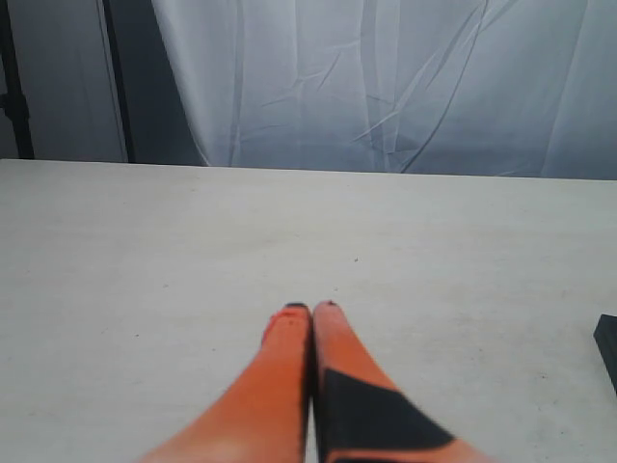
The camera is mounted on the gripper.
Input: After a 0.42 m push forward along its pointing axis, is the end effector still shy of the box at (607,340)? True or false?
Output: false
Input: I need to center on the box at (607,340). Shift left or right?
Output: right
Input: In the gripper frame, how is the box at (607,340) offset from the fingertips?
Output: right: 0.237 m, down: 0.158 m and forward: 0.220 m
